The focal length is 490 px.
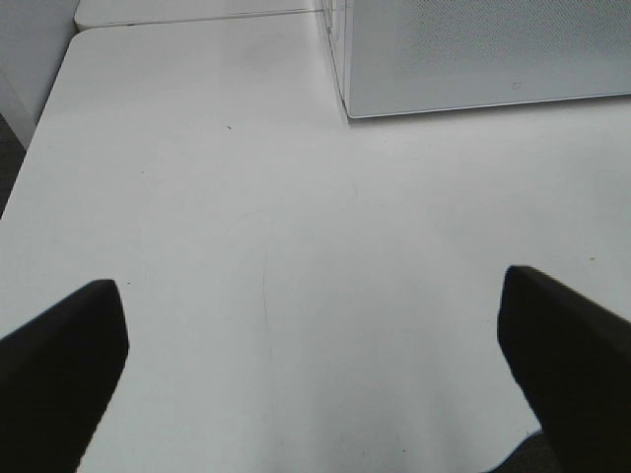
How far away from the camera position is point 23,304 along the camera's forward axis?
40.6cm

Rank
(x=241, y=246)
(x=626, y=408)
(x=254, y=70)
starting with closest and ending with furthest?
1. (x=626, y=408)
2. (x=241, y=246)
3. (x=254, y=70)

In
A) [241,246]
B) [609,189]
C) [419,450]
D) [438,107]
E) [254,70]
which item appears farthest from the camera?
[254,70]

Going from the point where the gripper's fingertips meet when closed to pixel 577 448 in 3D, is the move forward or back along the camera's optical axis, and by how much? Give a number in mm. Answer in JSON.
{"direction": "back", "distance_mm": 25}

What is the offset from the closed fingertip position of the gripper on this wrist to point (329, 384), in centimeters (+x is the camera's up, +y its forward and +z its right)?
(-9.2, 23.4, 1.2)

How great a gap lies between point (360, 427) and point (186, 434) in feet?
0.39

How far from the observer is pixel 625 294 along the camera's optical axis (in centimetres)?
39.5

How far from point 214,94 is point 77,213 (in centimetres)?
21.0

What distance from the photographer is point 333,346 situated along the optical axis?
14.68 inches

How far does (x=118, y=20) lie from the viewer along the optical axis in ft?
2.25

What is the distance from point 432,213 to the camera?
0.45m

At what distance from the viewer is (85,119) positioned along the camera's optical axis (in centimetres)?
55.5

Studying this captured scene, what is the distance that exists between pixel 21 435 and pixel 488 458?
318 mm

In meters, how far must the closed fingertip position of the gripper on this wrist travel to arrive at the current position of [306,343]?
0.26

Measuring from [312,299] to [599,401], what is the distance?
318 millimetres

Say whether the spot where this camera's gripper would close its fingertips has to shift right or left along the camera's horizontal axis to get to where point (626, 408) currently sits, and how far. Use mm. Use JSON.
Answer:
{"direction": "right", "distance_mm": 52}

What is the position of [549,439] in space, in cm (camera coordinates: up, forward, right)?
(-4.8, 10.6, 5.1)

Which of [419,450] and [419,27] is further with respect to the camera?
[419,27]

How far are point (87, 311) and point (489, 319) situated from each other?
343 millimetres

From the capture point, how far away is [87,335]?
3.98 inches

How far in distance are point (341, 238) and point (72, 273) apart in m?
0.23

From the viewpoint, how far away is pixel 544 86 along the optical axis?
1.700ft

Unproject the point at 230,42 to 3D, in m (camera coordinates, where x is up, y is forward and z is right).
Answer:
(0.227, 0.646, -0.110)

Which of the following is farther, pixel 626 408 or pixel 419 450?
pixel 419 450

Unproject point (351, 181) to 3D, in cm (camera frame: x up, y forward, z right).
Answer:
(3.3, 48.1, 3.7)

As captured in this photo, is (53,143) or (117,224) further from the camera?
(53,143)

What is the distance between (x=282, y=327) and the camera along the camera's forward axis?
1.260 feet
